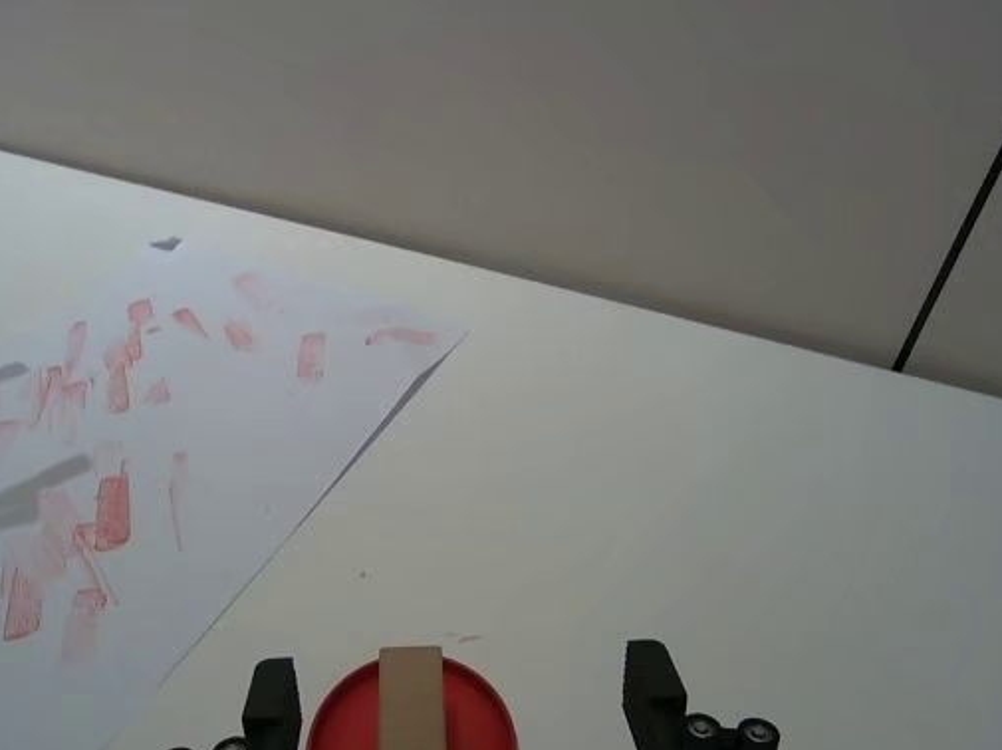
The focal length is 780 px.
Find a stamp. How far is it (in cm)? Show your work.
Pixel: (411, 739)
Edge pixels: (377, 746), (447, 746)
Span in pixels = 447 − 377 = 70 px
Real span ≈ 1.8 cm
Distance from the camera = focal length × real span / span in pixels = 780 × 1.8 / 70 = 20.1 cm
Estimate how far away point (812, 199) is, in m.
0.352
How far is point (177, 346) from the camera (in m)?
0.405
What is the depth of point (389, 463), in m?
0.347
